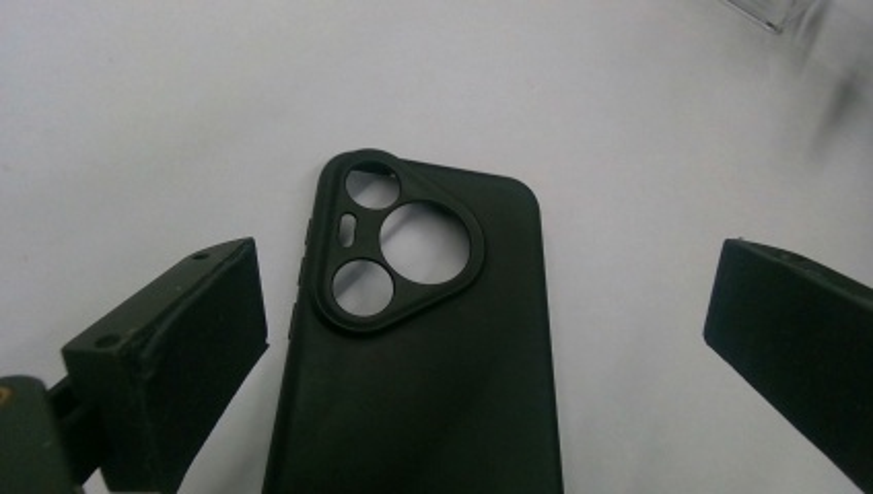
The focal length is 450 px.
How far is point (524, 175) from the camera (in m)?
0.179
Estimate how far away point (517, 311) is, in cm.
13.9
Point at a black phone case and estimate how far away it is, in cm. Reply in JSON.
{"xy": [416, 414], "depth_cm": 11.8}
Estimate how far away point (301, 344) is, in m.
0.121
